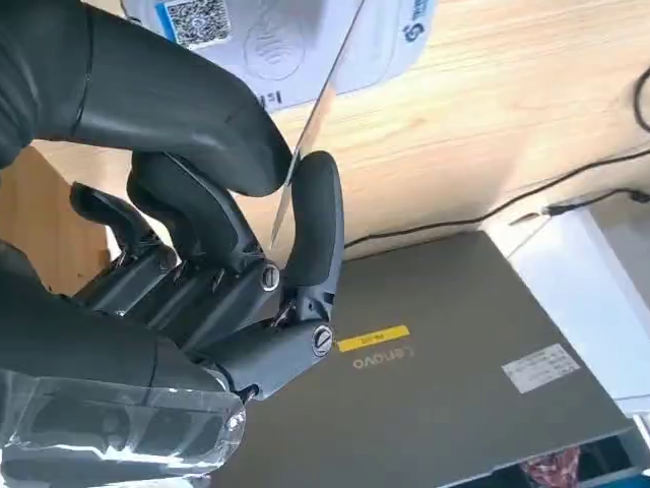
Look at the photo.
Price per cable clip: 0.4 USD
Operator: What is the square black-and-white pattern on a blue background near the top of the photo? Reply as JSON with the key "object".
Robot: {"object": "QR code"}
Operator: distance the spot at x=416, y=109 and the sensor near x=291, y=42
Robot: About 0.138 metres
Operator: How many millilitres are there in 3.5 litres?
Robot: 3500 millilitres
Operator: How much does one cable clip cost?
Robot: 0.4 USD
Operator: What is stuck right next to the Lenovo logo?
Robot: A yellow label
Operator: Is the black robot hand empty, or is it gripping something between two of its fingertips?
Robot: It is gripping something thin between two of its fingertips.
